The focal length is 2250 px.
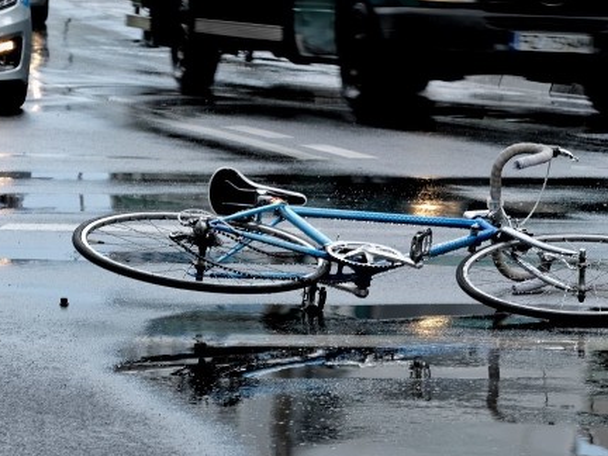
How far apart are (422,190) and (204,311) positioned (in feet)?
13.7

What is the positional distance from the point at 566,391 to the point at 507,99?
13.5 metres

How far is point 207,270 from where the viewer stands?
830cm

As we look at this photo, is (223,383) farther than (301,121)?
No

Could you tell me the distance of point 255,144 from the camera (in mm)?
14607

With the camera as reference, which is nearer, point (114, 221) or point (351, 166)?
point (114, 221)

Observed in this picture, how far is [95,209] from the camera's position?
10889mm

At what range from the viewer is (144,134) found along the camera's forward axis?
50.0 feet

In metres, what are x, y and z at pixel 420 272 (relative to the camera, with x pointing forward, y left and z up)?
(8.97, -0.46, -0.18)

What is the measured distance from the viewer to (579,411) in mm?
6303

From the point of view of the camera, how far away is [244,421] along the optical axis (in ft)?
20.2

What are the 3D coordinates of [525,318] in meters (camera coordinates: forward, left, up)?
(8.01, -0.79, -0.32)

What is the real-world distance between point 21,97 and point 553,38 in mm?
4046

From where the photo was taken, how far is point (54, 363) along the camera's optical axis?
6983 mm

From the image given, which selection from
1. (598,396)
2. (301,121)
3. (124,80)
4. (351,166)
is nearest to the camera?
(598,396)

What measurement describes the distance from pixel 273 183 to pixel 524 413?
20.1 feet

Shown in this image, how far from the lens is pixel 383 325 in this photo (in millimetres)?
7781

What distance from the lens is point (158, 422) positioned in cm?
613

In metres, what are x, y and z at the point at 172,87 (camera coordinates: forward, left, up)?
(20.24, 1.18, 1.26)

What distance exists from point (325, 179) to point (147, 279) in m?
4.38

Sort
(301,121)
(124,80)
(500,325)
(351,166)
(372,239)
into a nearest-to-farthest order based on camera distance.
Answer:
(500,325)
(372,239)
(351,166)
(301,121)
(124,80)

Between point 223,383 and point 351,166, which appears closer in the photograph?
point 223,383

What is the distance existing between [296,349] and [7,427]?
56.9 inches
